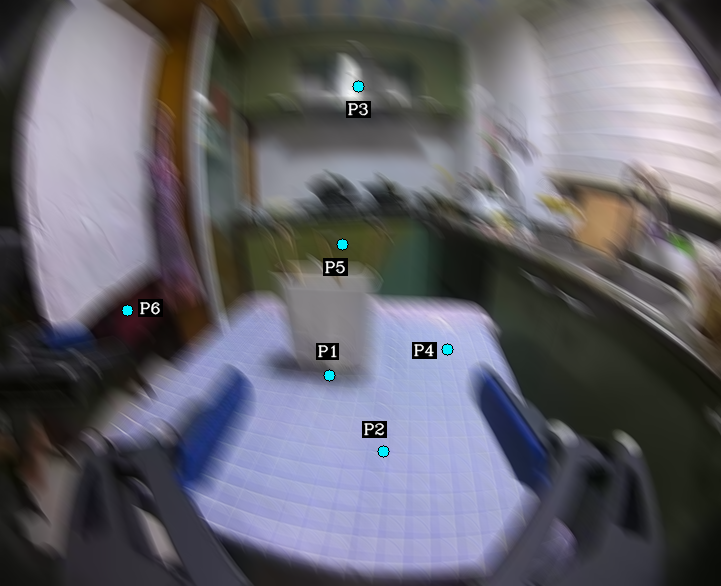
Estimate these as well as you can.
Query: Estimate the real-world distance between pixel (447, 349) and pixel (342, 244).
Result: around 59.1 inches
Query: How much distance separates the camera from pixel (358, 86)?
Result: around 65.9 inches
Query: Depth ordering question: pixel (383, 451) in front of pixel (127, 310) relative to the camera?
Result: yes
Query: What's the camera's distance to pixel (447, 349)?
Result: around 19.5 inches
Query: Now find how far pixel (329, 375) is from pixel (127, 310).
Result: around 50.3 inches
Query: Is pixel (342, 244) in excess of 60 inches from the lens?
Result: yes
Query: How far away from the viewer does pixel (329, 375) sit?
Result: around 17.3 inches
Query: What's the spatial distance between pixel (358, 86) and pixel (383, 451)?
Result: around 89.3 inches
